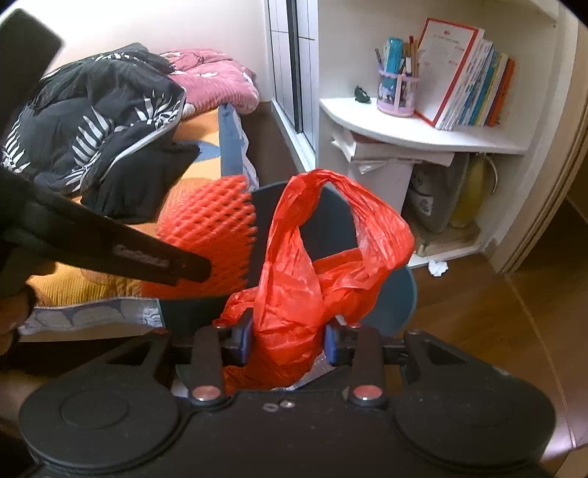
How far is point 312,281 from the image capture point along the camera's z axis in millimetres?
123

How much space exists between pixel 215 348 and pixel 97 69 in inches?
26.36

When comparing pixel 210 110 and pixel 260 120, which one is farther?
pixel 260 120

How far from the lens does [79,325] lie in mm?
409

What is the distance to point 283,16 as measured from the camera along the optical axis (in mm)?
849

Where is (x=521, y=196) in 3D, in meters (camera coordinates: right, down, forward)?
(0.674, -0.154, 0.570)

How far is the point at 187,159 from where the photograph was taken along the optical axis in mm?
469

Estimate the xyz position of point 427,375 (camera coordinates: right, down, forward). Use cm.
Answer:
(3.6, 3.3, 6.0)

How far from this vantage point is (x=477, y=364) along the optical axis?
60mm

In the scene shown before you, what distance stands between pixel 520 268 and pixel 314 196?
1015 mm

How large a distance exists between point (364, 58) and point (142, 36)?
1402mm

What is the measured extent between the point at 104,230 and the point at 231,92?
74.4cm

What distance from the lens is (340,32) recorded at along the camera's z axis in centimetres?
48.4

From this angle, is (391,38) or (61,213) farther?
(391,38)

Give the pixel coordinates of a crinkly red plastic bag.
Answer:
[316,264]

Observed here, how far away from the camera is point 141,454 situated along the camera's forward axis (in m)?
0.033

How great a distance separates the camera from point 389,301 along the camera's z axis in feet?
0.867

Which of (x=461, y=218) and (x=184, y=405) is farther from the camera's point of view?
(x=461, y=218)
